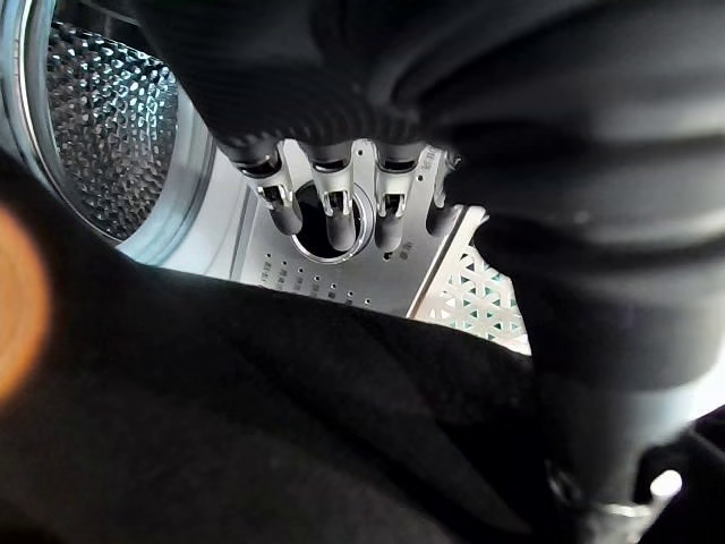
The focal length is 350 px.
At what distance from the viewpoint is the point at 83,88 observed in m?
0.378

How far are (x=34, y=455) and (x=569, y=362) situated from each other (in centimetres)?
11.5

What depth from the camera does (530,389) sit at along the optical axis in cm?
10.4

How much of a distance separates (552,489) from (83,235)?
0.154m

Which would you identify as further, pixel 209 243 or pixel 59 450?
pixel 209 243

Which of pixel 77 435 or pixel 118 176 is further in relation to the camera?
pixel 118 176

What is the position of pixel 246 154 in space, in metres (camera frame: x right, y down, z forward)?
(-0.036, -0.040, 0.103)

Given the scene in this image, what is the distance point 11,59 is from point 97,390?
1.507 ft

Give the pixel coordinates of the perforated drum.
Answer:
[107, 136]

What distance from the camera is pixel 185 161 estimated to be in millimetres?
316

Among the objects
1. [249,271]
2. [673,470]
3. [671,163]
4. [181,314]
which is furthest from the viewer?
[249,271]

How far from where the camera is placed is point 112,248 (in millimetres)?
114

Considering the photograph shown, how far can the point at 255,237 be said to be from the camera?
12.22 inches

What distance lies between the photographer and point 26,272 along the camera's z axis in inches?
4.04

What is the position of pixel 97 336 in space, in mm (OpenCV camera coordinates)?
(-76, 12, 100)

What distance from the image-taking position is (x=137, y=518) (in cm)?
7.5

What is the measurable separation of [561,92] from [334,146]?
79mm

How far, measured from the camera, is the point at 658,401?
6.3 cm
